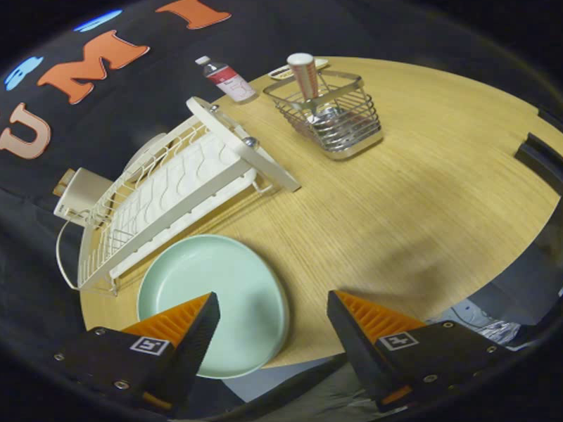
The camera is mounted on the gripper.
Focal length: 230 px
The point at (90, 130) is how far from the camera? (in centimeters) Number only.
53.4
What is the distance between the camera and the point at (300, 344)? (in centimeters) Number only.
19.0
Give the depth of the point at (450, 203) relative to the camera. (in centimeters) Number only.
18.5
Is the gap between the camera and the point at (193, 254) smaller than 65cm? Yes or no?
yes
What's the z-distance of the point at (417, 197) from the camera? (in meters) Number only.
0.203
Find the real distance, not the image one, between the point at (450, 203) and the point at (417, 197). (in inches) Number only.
1.5
